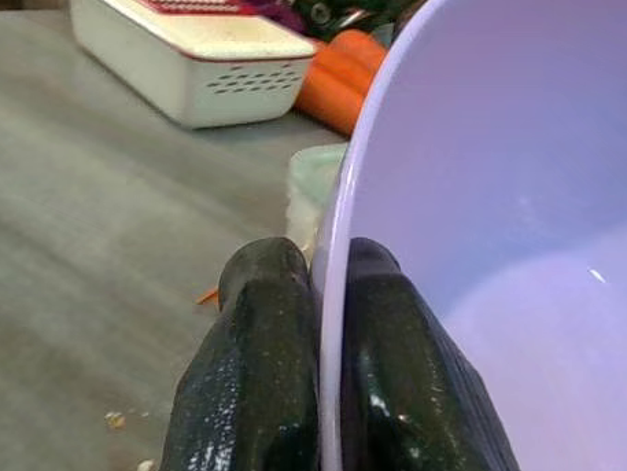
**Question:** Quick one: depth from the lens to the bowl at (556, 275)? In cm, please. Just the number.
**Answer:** 14

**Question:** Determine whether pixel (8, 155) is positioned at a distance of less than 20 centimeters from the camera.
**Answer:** No

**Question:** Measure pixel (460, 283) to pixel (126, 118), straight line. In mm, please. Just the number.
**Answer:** 305

